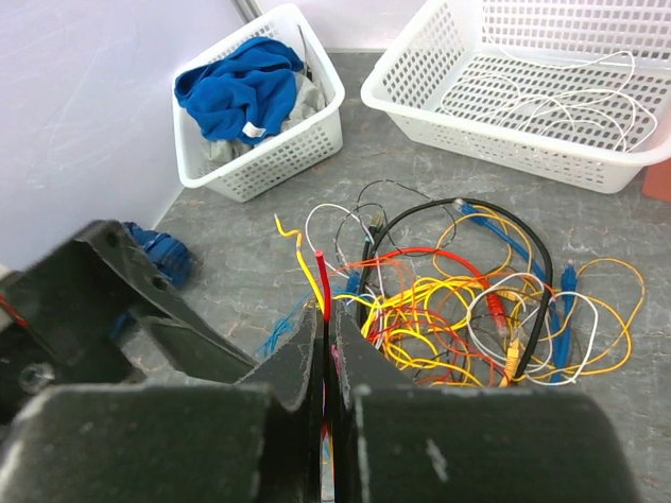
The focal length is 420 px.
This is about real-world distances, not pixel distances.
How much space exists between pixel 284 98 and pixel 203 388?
63.3 centimetres

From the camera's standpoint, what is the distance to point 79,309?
20.4cm

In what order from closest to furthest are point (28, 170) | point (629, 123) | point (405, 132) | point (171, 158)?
1. point (629, 123)
2. point (405, 132)
3. point (28, 170)
4. point (171, 158)

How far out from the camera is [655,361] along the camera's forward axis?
362mm

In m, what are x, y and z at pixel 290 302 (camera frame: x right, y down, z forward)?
(-0.059, 0.067, 0.542)

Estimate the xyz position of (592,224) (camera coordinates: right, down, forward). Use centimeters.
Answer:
(27.6, -2.9, 44.2)

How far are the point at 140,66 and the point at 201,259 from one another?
364 millimetres

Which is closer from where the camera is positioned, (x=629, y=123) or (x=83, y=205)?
(x=629, y=123)

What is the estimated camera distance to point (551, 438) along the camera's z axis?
3.1cm

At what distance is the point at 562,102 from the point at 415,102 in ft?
0.616

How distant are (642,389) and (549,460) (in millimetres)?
424

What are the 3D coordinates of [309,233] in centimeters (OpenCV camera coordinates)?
(-3.7, -2.5, 58.6)

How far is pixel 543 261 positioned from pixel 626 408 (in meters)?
0.154

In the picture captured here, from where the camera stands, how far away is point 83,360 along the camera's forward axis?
0.206m

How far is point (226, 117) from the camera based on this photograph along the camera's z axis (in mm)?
604

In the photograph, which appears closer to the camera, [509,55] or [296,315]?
[296,315]

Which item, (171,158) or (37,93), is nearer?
(37,93)

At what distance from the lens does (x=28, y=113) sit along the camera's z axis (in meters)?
0.605

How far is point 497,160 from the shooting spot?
50.6cm

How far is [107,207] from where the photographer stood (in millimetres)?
735

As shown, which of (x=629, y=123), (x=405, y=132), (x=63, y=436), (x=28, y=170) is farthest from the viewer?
(x=28, y=170)

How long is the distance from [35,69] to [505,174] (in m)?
0.676

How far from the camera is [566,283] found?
1.334ft
